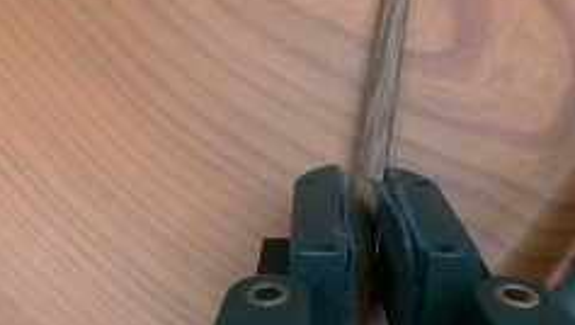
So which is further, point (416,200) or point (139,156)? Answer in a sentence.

Looking at point (416,200) and point (139,156), the one further back is point (139,156).

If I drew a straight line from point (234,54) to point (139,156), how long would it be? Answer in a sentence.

The segment joining point (234,54) and point (139,156) has a length of 32 mm.

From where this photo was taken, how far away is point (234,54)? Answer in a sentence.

The estimated depth of point (234,54) from the camera is 126 mm.

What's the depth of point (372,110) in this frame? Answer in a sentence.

Point (372,110) appears at a camera distance of 122 mm.

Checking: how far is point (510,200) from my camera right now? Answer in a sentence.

From the lens, point (510,200) is about 117 mm away.

